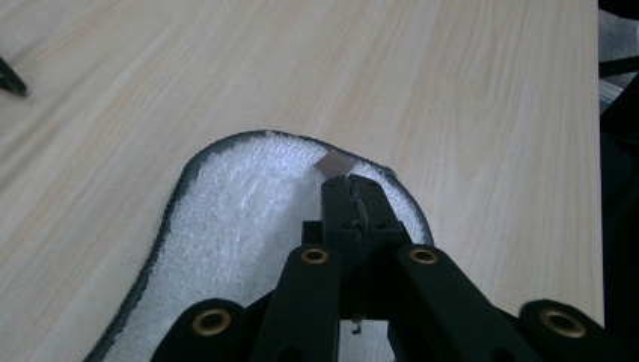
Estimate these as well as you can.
Is the white cloth at pixel (241, 227) at less than 0.2 m from the camera?
yes
Is pixel (198, 282) at less than 0.18 m from the camera?
yes
Is pixel (407, 153) at less than 0.07 m from the camera?
no
Is pixel (339, 73) at less than 0.29 m from the camera?
yes
